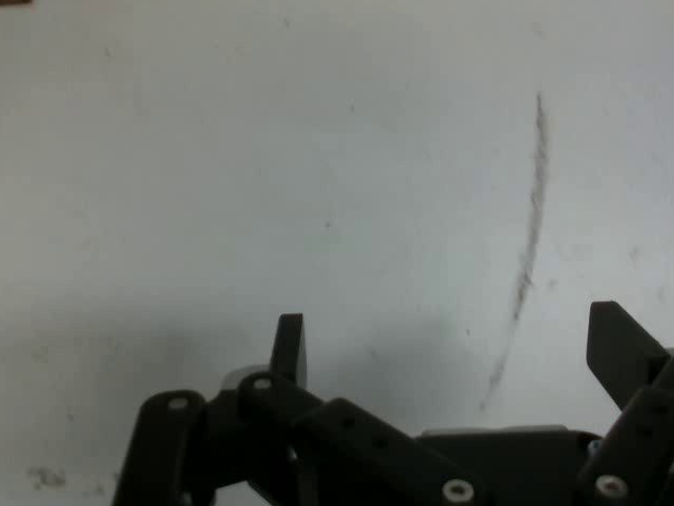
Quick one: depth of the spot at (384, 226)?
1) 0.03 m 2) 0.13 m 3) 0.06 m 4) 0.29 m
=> 4)
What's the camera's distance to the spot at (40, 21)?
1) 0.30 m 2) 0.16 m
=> 1)
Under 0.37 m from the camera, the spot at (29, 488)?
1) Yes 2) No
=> 1)
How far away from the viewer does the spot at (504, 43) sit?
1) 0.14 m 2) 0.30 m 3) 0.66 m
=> 2)
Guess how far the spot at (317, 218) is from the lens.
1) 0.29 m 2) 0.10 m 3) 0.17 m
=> 1)
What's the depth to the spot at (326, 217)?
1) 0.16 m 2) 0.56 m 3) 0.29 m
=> 3)
